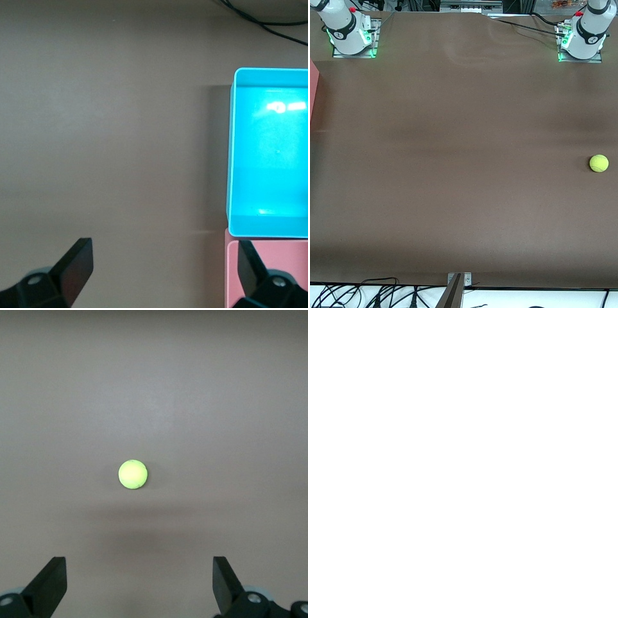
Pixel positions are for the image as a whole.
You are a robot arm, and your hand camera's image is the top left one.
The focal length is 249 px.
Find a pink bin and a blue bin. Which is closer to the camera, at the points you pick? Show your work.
Pink bin: at (298, 266), depth ≈ 58.2 cm
Blue bin: at (230, 160), depth ≈ 50.8 cm
Comparison: 50.8 < 58.2
Answer: blue bin
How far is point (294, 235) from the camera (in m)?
0.48
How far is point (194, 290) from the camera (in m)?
0.59
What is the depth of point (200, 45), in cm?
55.5
